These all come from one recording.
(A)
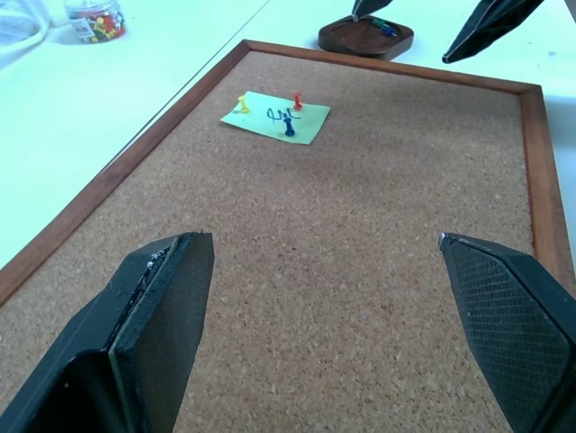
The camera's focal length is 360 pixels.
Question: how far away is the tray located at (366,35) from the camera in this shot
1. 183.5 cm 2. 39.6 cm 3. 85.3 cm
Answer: 2

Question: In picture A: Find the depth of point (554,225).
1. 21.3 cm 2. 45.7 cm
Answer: 1

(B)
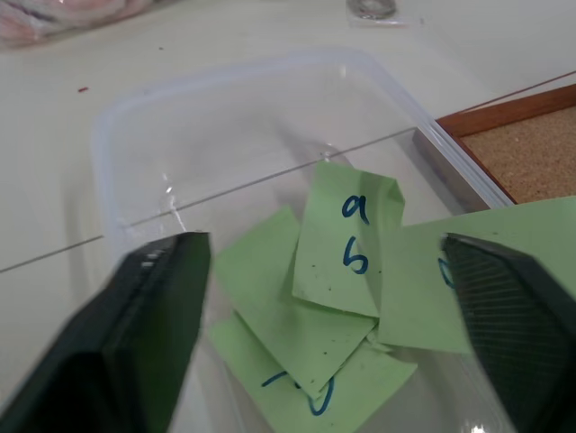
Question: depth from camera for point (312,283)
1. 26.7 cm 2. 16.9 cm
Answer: 2

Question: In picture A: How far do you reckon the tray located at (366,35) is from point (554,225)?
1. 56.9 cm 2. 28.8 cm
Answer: 2

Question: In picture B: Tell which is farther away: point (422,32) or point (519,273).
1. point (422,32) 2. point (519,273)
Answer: 1

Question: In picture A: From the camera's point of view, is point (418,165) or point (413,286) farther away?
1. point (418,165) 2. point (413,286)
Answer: 1

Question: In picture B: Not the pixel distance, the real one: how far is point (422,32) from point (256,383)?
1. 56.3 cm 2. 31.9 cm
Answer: 2

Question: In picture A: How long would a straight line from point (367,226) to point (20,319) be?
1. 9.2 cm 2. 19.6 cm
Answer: 2

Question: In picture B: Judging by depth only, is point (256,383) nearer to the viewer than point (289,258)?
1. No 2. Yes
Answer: 2

